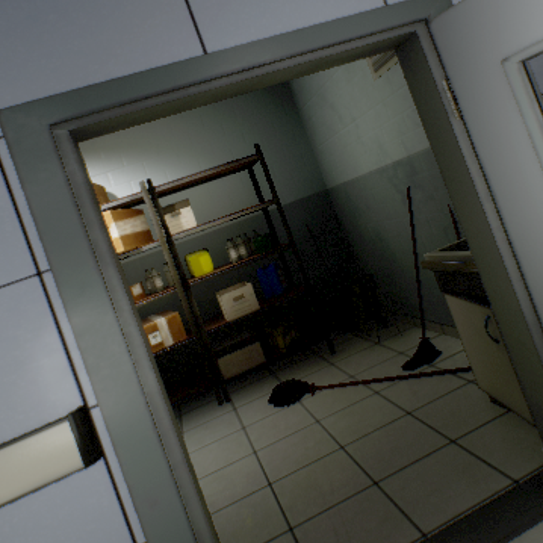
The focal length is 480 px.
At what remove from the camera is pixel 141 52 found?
1712mm

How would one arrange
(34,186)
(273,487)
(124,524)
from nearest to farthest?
1. (34,186)
2. (124,524)
3. (273,487)

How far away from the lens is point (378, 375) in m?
4.14

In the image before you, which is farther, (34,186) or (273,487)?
(273,487)

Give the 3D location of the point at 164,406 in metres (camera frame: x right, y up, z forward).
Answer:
(-0.38, -0.45, 1.78)

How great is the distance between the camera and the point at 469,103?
1.85 meters

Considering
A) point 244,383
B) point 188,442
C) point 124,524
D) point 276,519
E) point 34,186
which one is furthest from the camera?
point 244,383

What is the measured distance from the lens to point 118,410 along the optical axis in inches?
67.8

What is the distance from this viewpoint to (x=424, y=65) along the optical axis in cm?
199

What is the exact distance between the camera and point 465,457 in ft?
8.84

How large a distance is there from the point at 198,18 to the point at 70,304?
116cm

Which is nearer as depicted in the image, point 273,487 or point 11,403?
point 11,403

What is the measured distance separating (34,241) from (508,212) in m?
1.78

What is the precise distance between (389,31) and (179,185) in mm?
3503

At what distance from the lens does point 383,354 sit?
4557mm

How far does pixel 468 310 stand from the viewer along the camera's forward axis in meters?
2.75

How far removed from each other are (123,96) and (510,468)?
7.98 ft

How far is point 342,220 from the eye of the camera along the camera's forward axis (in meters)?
5.73

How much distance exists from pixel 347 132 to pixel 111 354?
3.67m

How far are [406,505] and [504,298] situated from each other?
44.2 inches

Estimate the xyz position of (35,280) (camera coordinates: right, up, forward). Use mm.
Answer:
(-806, -19, 1675)

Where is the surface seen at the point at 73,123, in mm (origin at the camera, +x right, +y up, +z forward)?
(-707, 535, 1666)

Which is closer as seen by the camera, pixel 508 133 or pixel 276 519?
pixel 508 133
